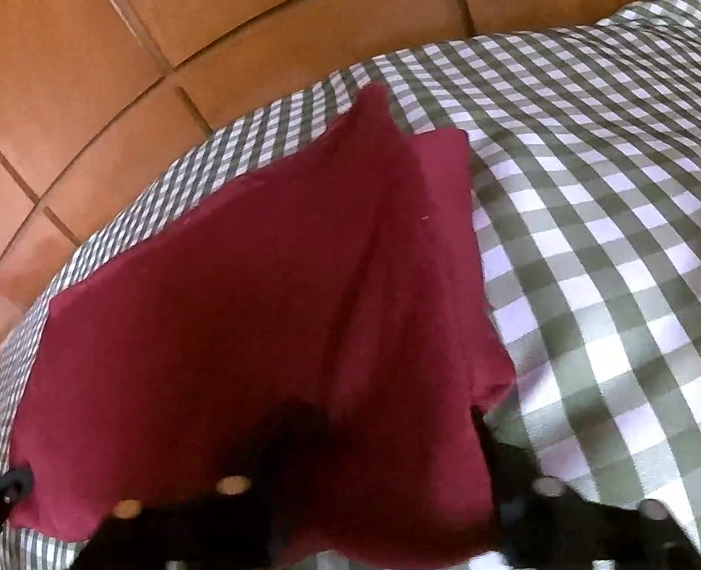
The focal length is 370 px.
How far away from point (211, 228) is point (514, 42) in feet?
1.102

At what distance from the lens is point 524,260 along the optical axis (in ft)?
0.451

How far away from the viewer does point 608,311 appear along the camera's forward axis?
0.108 meters

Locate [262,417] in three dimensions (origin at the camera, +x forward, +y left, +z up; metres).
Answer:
(0.129, 0.033, -0.048)

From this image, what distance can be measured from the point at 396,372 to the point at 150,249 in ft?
0.732

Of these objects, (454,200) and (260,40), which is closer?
(454,200)

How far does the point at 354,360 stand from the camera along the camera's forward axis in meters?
0.126

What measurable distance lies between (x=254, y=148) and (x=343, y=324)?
0.291 meters

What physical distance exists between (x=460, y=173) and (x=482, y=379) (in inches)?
4.28

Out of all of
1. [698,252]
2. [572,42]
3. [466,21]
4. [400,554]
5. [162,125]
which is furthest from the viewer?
[162,125]

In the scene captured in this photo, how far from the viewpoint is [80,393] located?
7.45 inches

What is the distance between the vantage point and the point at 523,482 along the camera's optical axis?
0.068 meters

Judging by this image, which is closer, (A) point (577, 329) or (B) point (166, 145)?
(A) point (577, 329)

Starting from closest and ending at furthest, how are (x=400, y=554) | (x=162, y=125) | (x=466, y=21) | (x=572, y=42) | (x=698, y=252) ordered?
1. (x=400, y=554)
2. (x=698, y=252)
3. (x=572, y=42)
4. (x=466, y=21)
5. (x=162, y=125)

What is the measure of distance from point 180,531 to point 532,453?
9.6 cm

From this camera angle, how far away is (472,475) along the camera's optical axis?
8.3 cm

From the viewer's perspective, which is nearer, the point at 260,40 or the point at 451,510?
the point at 451,510

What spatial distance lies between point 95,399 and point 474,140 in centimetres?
28.0

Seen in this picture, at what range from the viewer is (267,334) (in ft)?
0.496

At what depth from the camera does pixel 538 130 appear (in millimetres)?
196

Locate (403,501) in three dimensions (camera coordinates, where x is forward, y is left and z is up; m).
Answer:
(0.088, -0.014, -0.059)

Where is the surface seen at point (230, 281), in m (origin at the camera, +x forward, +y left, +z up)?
(0.184, 0.061, 0.003)

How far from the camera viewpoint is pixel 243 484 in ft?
0.240
